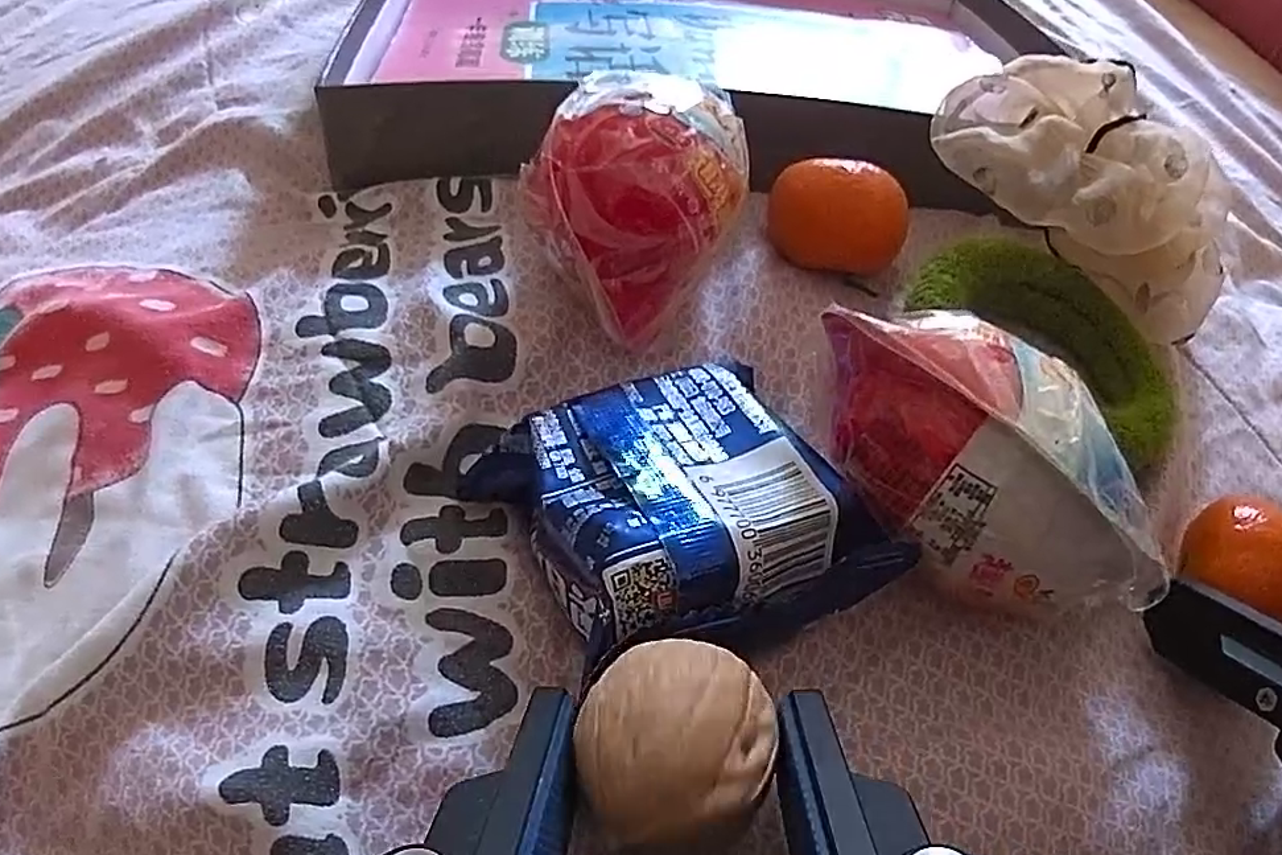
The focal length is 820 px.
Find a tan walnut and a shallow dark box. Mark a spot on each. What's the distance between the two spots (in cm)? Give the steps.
Tan walnut: pixel (675, 742), depth ≈ 10.2 cm
Shallow dark box: pixel (435, 123), depth ≈ 21.0 cm
Gap in the image plane ≈ 15.7 cm
Depth gap = 21.0 − 10.2 = 10.8 cm
Total distance = √(gap in the image plane² + depth gap²) = √(15.7² + 10.8²) = 19.1 cm
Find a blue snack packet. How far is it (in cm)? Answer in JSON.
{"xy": [684, 508], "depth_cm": 14.0}
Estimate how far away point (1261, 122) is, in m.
0.436
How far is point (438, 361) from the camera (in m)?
0.176
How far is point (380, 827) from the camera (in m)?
0.122
